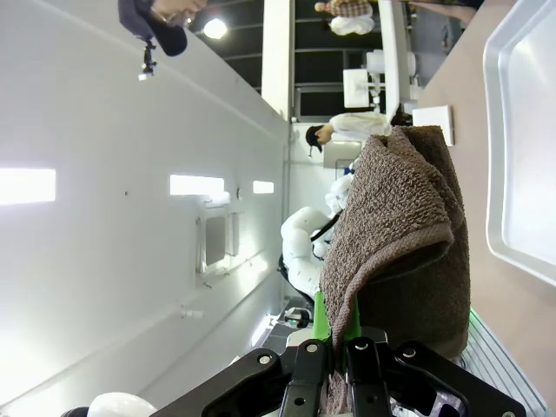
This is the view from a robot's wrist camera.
Q1. quick q: the brown terry towel near (408, 226) under 0.2 m from the cam?
[1] No [2] Yes
A1. 2

Q2. Find out if point (172, 397) is farther than 5 m from the camera
[1] Yes [2] No
A2. 2

Q3. Going by depth from the camera, is point (226, 123) the nearer one relative to point (129, 208)?
[1] No [2] Yes
A3. 1

Q4. closer to camera: point (475, 230) or point (498, 126)?
[1] point (498, 126) [2] point (475, 230)
A4. 1

Q5. checking depth order, point (182, 281) or point (251, 232) nearer the camera?
[1] point (251, 232) [2] point (182, 281)
A5. 2

